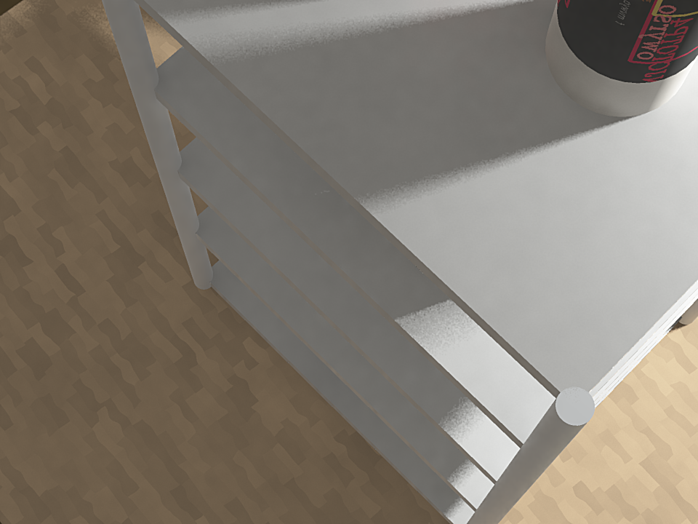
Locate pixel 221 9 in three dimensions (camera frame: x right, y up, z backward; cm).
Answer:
(-6.8, 13.4, -71.9)

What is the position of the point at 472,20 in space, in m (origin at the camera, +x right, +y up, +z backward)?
(0.065, 0.128, -0.719)

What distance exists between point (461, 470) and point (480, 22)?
44.0cm

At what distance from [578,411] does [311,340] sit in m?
0.451

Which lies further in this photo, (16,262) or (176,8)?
(16,262)

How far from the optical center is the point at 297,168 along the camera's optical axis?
837 mm

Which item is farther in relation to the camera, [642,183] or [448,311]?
[448,311]

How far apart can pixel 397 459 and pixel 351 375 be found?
5.82 inches

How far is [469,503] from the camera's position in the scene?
1.049m

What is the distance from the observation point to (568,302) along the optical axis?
67.1 centimetres

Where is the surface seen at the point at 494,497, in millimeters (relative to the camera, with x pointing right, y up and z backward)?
(98, -158, -909)

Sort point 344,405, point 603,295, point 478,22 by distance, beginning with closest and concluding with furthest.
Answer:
point 603,295 → point 478,22 → point 344,405

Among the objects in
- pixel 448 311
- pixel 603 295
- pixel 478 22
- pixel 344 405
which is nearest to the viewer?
pixel 603 295

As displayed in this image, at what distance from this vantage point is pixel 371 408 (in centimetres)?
107.4

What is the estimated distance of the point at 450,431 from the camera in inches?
36.36

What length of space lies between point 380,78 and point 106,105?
2.139ft

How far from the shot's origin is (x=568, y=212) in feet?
2.250

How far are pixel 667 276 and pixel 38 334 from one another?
0.715 metres

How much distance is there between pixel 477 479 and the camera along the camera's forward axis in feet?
3.441

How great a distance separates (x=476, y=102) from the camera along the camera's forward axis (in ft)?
2.310

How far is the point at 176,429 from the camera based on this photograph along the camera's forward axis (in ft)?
3.968

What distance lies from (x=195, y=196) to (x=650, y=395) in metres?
0.458

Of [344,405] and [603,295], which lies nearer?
[603,295]
